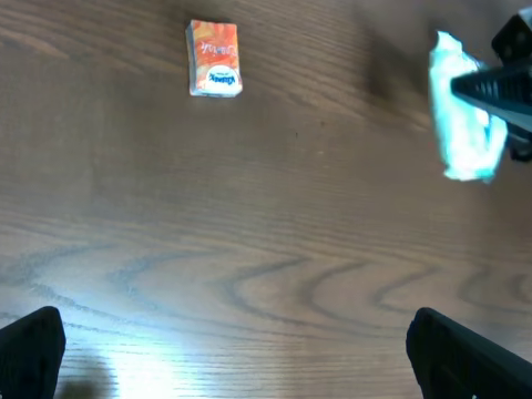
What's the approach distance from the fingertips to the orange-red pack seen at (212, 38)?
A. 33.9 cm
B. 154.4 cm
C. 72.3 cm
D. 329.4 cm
A
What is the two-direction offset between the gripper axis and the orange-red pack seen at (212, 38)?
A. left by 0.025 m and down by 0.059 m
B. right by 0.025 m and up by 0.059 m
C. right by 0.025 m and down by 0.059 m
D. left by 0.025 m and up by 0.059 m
D
